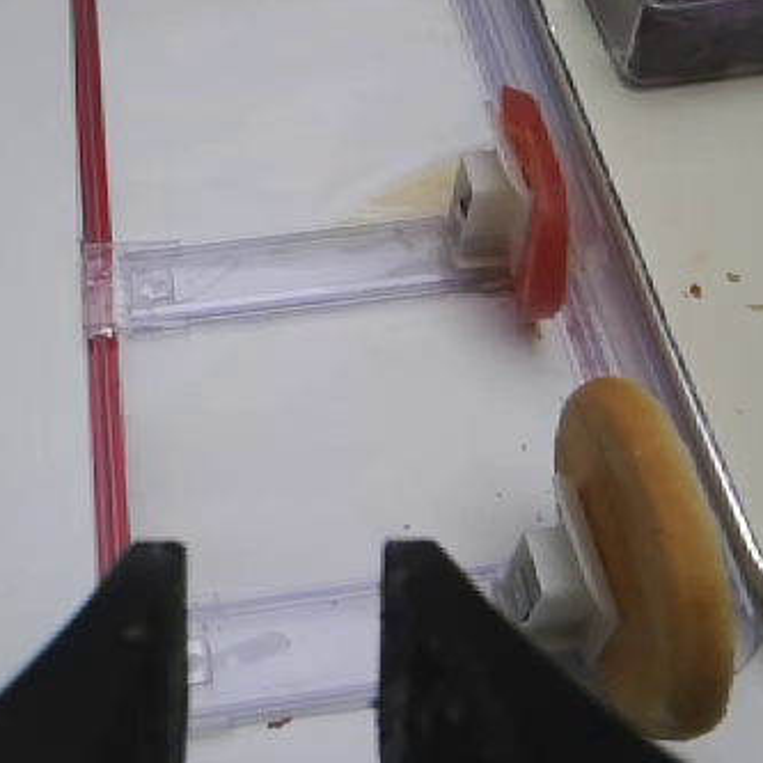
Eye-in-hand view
### The red tomato slice located at [541, 278], relative to the gripper: left side or right side?
1) right
2) left
1) right

### Along the approach vector, what's the offset from the TCP to the red tomato slice located at [541, 278]?
1) 24.0 cm
2) 42.1 cm
1) 24.0 cm

